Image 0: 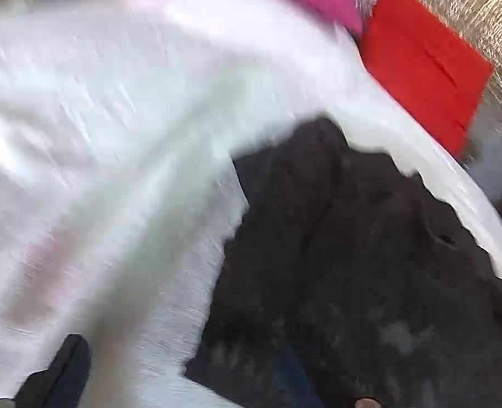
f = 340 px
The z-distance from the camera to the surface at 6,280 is 5.6 in.
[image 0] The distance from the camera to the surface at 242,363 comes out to 5.7 in.
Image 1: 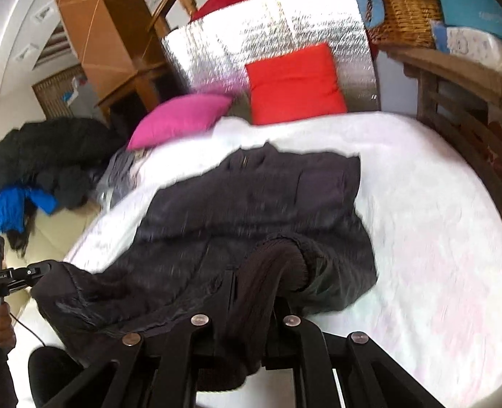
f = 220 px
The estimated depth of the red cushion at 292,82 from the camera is 32.7 in.
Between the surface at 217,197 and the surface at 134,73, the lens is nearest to the surface at 217,197.
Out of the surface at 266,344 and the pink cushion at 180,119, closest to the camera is the surface at 266,344.
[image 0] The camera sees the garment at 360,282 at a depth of 7.3 in.
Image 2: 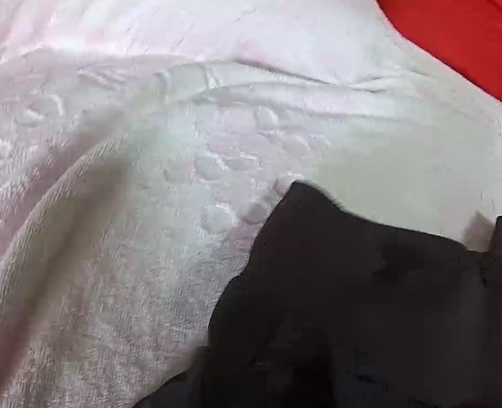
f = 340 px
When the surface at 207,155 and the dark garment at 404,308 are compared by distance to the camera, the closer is the dark garment at 404,308.
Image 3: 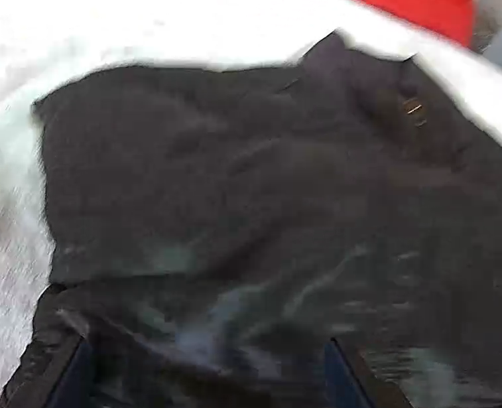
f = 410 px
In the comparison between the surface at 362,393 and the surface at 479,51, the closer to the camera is the surface at 362,393.
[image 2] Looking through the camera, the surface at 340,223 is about 6.9 in away.
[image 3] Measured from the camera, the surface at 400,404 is 3.2 in away.
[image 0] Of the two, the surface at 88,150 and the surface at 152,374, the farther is the surface at 88,150.
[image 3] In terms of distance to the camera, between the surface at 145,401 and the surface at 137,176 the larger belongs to the surface at 137,176.
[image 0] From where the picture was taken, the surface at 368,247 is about 8.1 in away.
